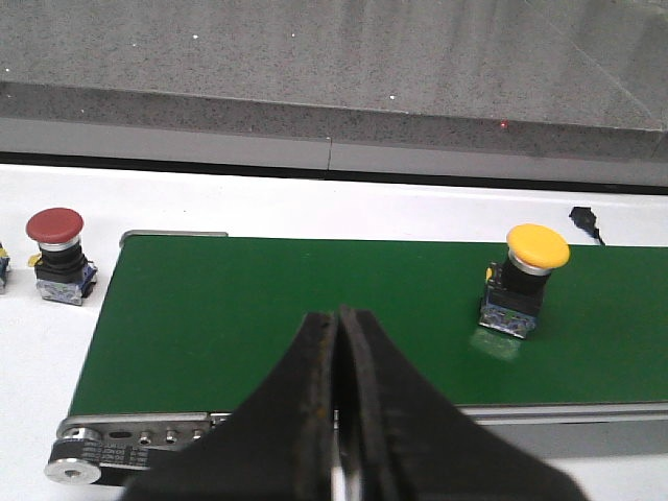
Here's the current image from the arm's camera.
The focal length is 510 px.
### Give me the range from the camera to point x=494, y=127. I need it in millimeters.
567

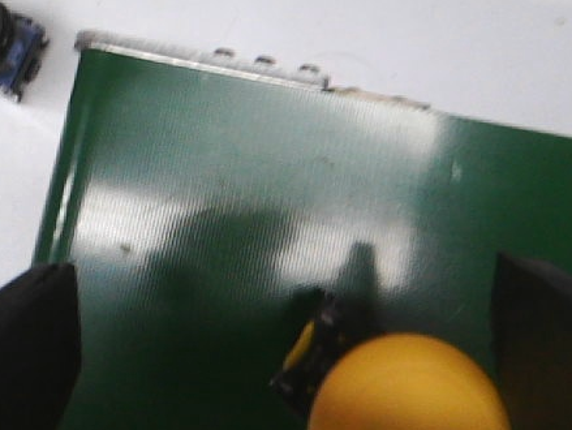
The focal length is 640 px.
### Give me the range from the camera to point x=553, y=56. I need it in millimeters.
275

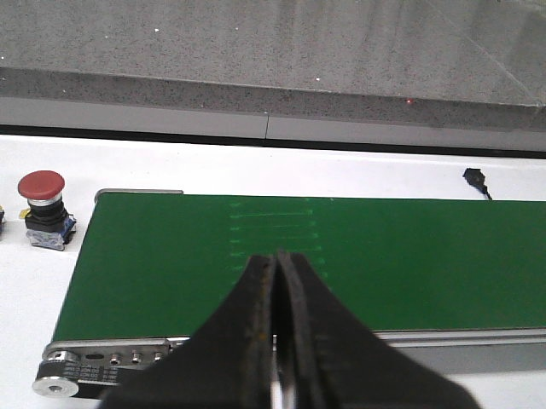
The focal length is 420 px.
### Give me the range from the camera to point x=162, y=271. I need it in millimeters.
335

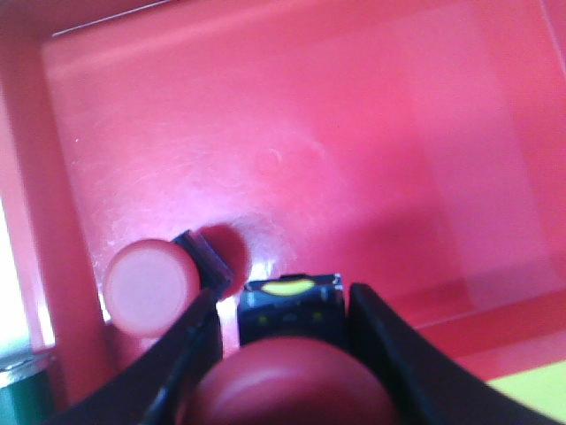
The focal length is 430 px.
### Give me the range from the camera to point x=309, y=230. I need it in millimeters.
242

